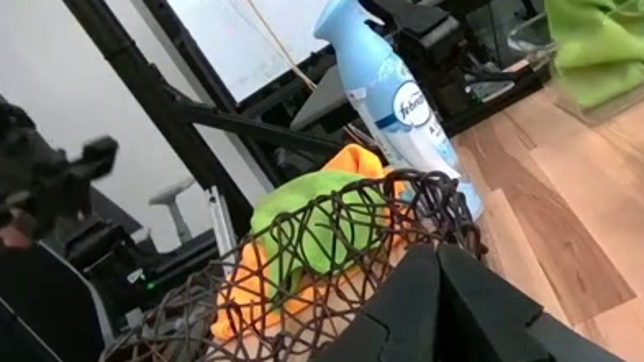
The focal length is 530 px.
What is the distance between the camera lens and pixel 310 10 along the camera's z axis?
326.7 cm

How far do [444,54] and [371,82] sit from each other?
0.266 metres

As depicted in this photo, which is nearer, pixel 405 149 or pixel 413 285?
pixel 413 285

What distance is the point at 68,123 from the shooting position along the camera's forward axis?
2.951 m

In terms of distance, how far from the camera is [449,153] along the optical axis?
48.9 centimetres

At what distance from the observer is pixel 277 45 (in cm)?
332.0

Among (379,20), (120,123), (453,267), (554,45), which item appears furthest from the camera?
(120,123)

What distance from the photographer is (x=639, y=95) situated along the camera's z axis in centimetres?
51.2

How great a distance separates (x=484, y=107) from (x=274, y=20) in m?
2.748

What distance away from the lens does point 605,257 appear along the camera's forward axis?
1.143 feet

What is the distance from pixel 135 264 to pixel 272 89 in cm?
255.5

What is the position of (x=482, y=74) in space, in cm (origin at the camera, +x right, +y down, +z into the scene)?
(24.2, -16.0, 77.3)

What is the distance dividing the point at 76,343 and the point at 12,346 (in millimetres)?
294

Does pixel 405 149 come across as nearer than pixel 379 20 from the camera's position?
Yes

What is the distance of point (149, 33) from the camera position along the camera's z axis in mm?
3470

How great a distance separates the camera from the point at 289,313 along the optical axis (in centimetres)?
48.5

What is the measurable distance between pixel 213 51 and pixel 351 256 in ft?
10.060

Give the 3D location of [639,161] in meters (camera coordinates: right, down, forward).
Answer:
(0.270, -0.017, 0.420)

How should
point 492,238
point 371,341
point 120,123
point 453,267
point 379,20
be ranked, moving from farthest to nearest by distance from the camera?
1. point 120,123
2. point 379,20
3. point 492,238
4. point 453,267
5. point 371,341

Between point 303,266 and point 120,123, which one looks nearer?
point 303,266

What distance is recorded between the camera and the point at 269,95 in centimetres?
339.4

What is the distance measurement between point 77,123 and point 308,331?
2834 mm

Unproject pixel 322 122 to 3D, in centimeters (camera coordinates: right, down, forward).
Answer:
(0.4, -13.2, 119.5)
